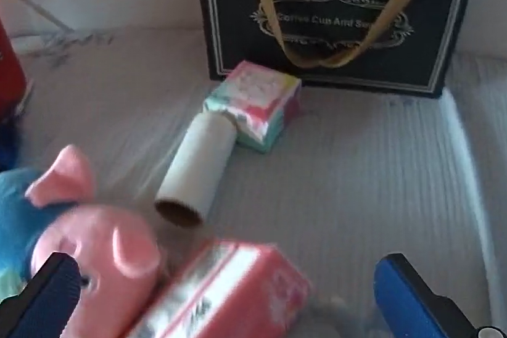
Q1. In terms of depth, which comes first from the camera: the pig plush at column 99, row 251 or the black gift box at column 333, row 4? Answer in a sentence.
A1. The pig plush is nearer the lens.

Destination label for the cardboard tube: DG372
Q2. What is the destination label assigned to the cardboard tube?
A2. DG372

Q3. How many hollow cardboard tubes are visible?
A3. One tube.

Q4. Figure out the length of the cardboard tube at column 195, row 168. Answer in a sentence.
A4. I'd put the cardboard tube at column 195, row 168 at 10.8 centimetres.

Q5. Estimate the distance from the camera to the cardboard tube at column 195, row 168. Tell me briefly.
A5. 31.6 centimetres or so.

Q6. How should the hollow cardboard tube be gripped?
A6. Gently, to avoid crushing it.

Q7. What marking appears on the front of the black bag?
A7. It bears light-coloured lettering with ornate scrollwork and a border line.

